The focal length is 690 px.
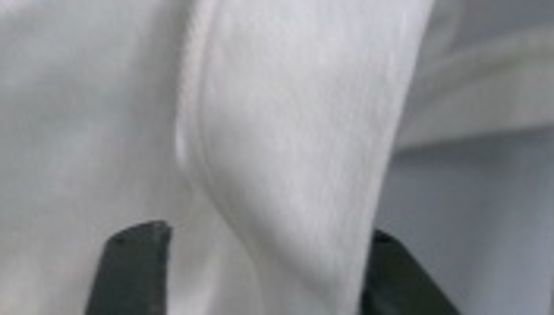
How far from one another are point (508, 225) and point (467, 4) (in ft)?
0.237

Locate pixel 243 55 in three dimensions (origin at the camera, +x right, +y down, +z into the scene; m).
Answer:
(-0.004, -0.011, 0.078)

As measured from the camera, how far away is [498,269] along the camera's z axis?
163 millimetres

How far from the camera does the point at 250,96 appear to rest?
0.077 meters

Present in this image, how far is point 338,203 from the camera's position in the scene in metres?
0.074

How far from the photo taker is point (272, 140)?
76mm

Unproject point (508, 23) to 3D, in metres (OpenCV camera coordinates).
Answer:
(0.064, -0.037, 0.209)

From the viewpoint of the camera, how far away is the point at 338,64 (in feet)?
0.247

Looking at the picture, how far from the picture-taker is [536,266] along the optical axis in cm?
16.4

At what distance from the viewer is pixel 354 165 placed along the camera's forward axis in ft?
0.244

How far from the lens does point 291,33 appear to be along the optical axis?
0.251 ft

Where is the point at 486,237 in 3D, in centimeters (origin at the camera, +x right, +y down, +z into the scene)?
(4.8, 1.9, 16.8)

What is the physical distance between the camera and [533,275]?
163 mm
